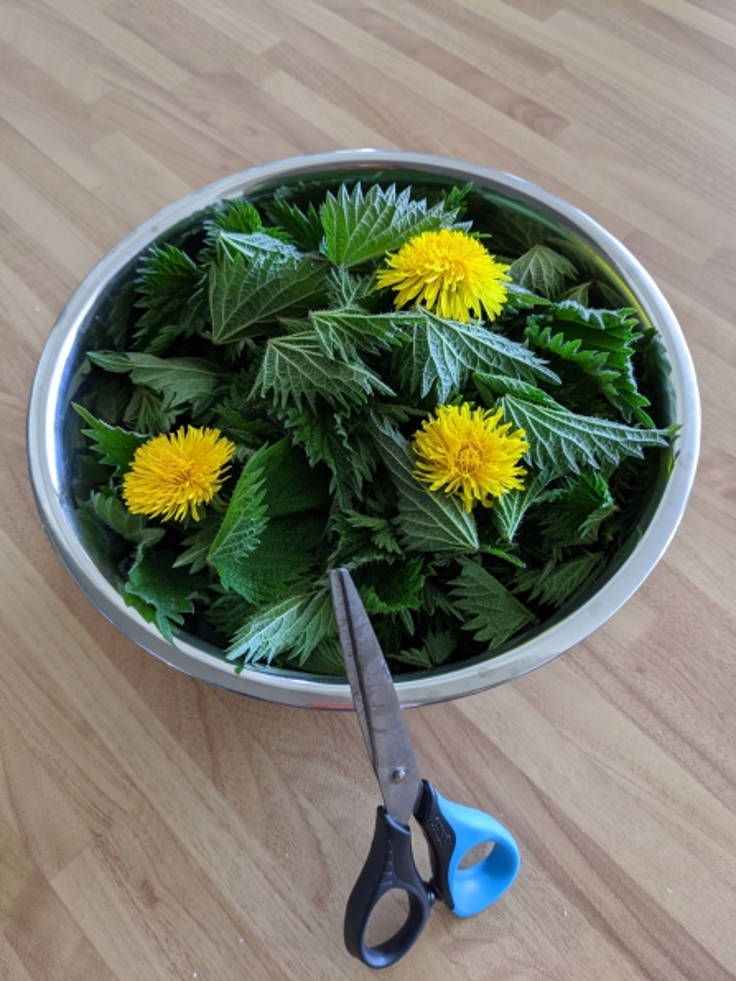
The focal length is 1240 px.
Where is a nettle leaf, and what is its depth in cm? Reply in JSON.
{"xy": [575, 437], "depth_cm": 53.1}
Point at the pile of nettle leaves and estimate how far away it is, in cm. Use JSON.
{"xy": [353, 427], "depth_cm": 53.6}
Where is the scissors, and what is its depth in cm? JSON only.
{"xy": [409, 802], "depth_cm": 49.2}
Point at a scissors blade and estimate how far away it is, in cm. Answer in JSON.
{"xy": [376, 702], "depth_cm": 48.0}
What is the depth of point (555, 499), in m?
0.547
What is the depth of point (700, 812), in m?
0.574
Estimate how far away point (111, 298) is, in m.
0.601
